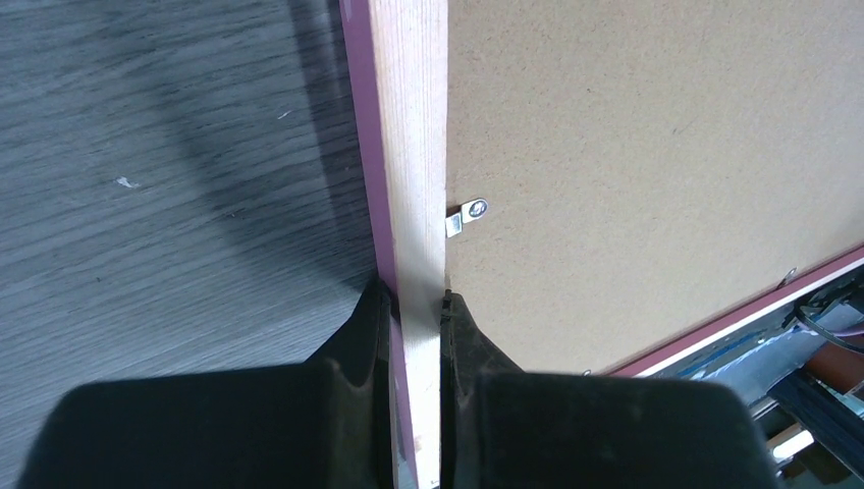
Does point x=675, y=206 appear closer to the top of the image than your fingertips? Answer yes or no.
Yes
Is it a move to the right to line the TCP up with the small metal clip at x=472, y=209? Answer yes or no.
Yes
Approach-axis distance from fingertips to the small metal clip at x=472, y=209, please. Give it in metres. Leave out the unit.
0.019
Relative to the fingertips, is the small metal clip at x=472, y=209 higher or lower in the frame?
Higher
